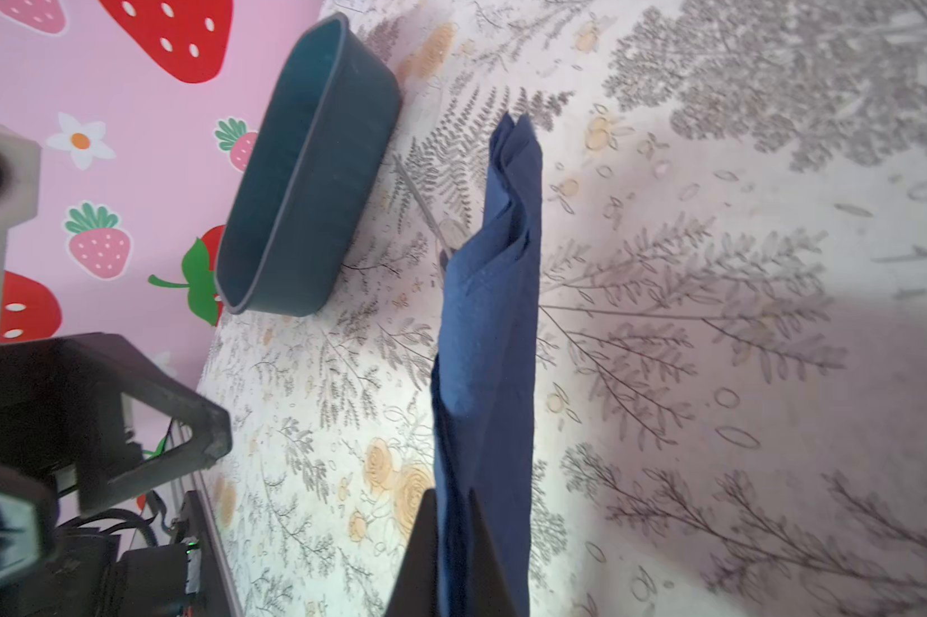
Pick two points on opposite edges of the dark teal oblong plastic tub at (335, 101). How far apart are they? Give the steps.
Physical size ≈ 20.9 cm
Opposite edges: (259, 310), (358, 40)
Size in pixels = √((358 - 259)² + (310 - 40)²) = 288 px
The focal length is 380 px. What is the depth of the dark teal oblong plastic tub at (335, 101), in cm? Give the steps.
Depth = focal length · physical size / size in pixels = 380 · 20.9 / 288 = 27.6 cm
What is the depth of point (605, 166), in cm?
17.5
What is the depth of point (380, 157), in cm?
32.2
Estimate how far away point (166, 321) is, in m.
0.590
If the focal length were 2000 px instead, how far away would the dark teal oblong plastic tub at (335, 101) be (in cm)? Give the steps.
Depth = focal length · physical size / size in pixels = 2000 · 20.9 / 288 = 145.1 cm
